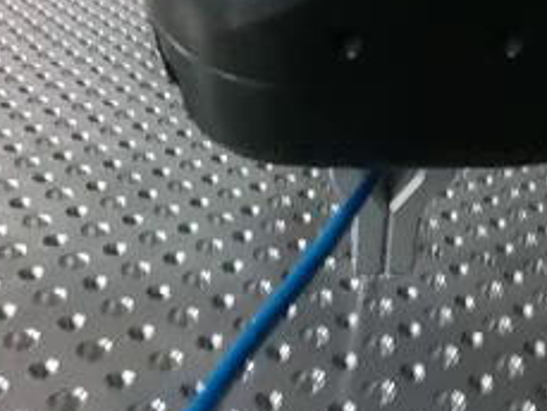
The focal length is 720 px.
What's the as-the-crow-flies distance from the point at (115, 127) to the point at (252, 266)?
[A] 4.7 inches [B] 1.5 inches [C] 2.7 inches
A
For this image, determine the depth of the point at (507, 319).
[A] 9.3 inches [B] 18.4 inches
A
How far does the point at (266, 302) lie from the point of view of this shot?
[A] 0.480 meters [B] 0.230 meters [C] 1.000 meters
B
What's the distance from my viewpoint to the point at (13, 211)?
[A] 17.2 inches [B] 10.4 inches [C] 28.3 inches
B
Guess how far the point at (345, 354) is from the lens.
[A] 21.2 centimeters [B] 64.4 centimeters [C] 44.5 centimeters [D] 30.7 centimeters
A
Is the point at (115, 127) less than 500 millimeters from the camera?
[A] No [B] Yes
B
